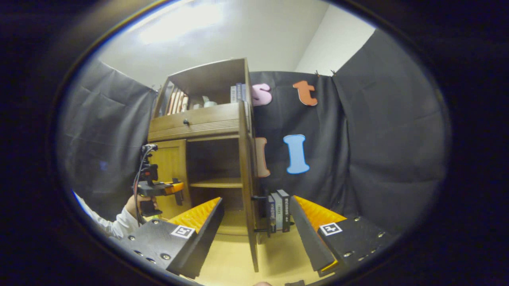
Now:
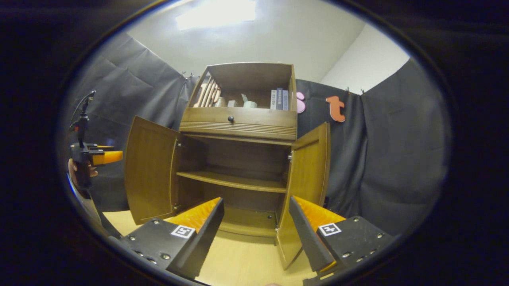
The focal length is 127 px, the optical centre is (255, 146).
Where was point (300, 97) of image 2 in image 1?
[265, 89]
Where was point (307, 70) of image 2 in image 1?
[276, 62]
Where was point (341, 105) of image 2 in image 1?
[311, 88]
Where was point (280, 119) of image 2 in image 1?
[230, 113]
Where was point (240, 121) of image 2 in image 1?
[195, 122]
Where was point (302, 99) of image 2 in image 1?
[267, 90]
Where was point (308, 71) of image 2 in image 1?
[278, 63]
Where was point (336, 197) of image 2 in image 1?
[323, 184]
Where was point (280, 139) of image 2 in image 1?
[231, 132]
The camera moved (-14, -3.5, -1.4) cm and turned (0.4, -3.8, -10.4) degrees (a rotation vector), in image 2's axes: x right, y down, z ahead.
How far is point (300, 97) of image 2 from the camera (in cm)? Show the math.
Match in image 1: (265, 89)
Lens distortion: too large to triangulate
Depth by eye ≈ 95.3 cm
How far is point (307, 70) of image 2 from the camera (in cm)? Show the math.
Match in image 1: (276, 62)
Lens distortion: too large to triangulate
Depth by eye ≈ 211.6 cm
